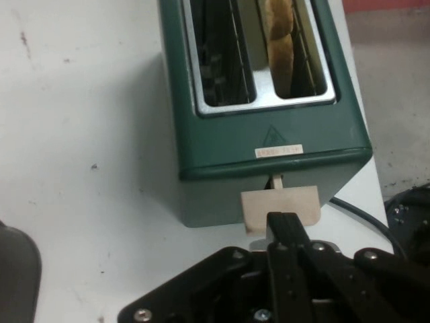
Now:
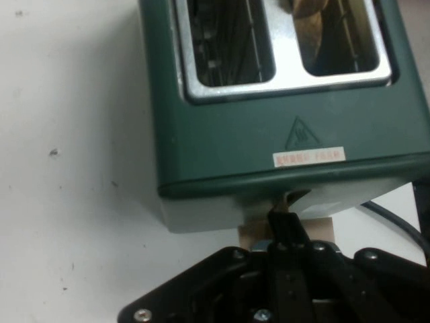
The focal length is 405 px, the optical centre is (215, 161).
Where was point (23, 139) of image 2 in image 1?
[70, 156]
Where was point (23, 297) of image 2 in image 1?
[70, 278]
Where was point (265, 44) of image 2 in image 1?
[250, 78]
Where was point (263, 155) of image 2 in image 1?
[248, 150]
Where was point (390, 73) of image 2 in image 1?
[334, 96]
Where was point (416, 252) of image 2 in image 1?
[385, 244]
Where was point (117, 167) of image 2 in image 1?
[143, 178]
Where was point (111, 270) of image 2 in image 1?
[139, 257]
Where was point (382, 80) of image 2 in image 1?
[329, 100]
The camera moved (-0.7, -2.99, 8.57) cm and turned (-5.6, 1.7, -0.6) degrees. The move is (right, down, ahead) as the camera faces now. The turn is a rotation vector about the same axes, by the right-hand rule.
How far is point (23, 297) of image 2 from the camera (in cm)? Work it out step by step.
Same point in image 1: (70, 278)
Lens distortion: small
With the camera's turn undone = (70, 278) rotated by (5.6, -1.7, 0.6) degrees = (59, 236)
Parallax in y = 236 - 297 = -61 px
Pixels from centre = 236 - 161 = 75 px
Depth = (focal length * move down - pixels from centre * move ahead) / parallax = (405 * (-2.99) - 75 * 8.57) / (-61) = (-1210.95 - 642.75) / (-61) = -1853.7 / (-61) = 30.4 cm
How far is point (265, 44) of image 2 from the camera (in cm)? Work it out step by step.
Same point in image 1: (250, 78)
Lens distortion: small
With the camera's turn undone = (250, 78) rotated by (5.6, -1.7, 0.6) degrees = (240, 36)
Parallax in x = 240 - 265 = -25 px
Pixels from centre = 240 - 215 = 25 px
Depth = (focal length * move right - pixels from centre * move ahead) / parallax = (405 * (-0.7) - 25 * 8.57) / (-25) = (-283.5 - 214.25) / (-25) = -497.75 / (-25) = 19.9 cm
